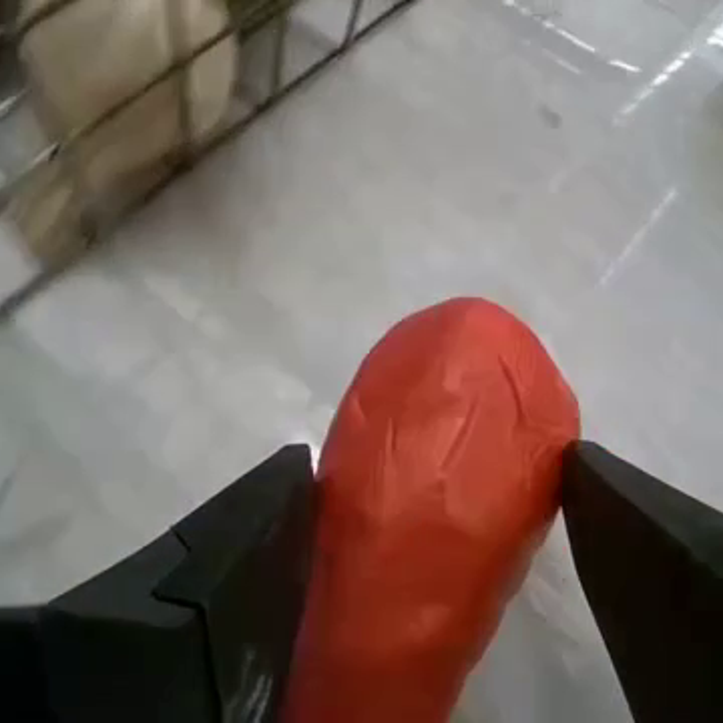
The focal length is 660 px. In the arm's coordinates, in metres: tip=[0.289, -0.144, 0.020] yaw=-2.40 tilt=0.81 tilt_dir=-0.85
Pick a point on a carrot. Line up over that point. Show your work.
Carrot: at (440, 483)
Spot straight below the gripper: (441, 476)
Error right in the picture ~ -0.001 m
Error up in the picture ~ -0.004 m
Picture right, in the arm's axes = (cos(yaw), sin(yaw)) = (cos(-2.40), sin(-2.40)) = (-0.737, -0.675)
Picture up, in the arm's axes = (-sin(yaw), cos(yaw)) = (0.675, -0.737)
Move = error right * picture right + error up * picture up = -0.001 * (-0.737, -0.675) + (-0.004) * (0.675, -0.737) = (-0.002, 0.004) m
New position = tip + move = (0.289, -0.144) + (-0.002, 0.004) = (0.287, -0.140) m
Distance to move = sqrt((-0.002)**2 + 0.004**2) = 0.004 m
Lined up before moving (within 0.02 m)? 0.004 < 0.02, so yes
